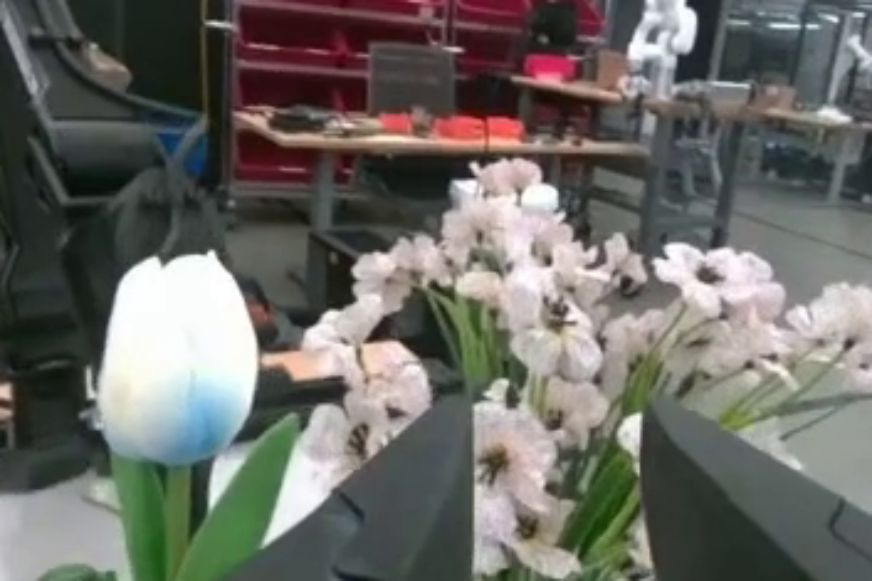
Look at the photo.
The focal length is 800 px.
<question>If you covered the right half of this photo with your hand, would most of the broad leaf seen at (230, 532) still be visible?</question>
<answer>yes</answer>
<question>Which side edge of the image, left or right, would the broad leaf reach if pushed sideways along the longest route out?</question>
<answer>right</answer>
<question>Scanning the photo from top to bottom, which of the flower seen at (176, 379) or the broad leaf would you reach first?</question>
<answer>the flower</answer>
